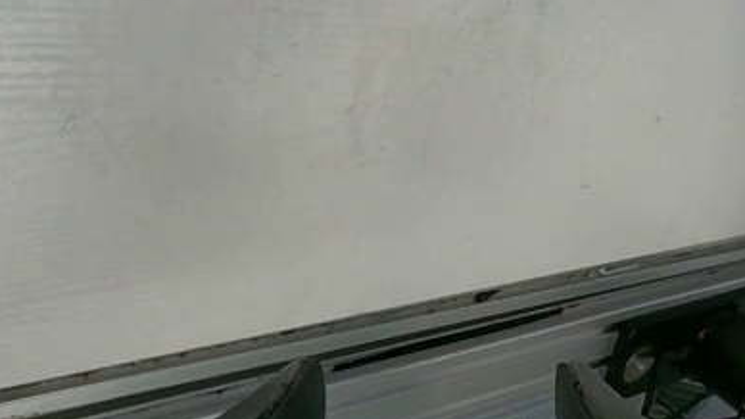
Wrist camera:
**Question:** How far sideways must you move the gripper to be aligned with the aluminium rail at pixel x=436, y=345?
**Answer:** 0.6 inches left

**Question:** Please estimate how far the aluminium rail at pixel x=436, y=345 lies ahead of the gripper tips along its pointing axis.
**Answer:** 6.5 inches

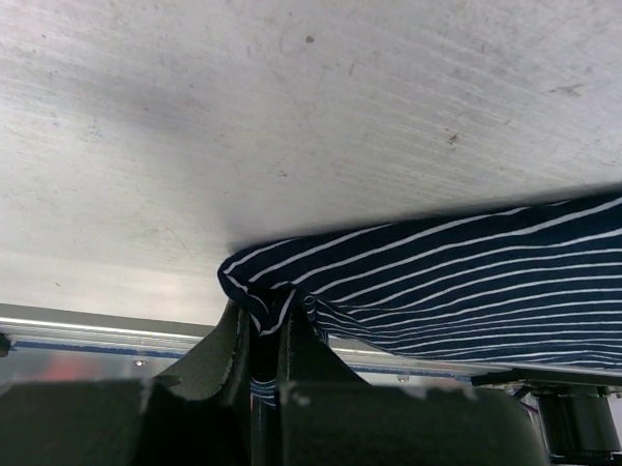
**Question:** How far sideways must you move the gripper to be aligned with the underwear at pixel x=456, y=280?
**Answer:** 2.2 inches right

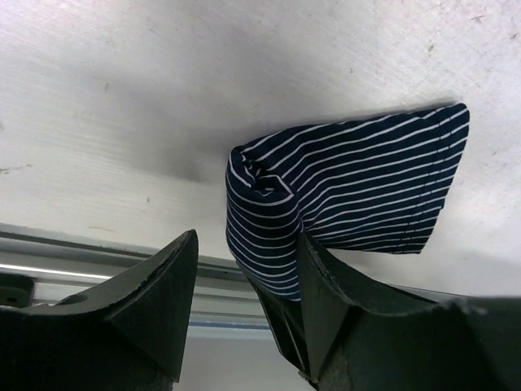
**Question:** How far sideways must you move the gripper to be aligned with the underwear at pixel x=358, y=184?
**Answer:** 2.4 inches right

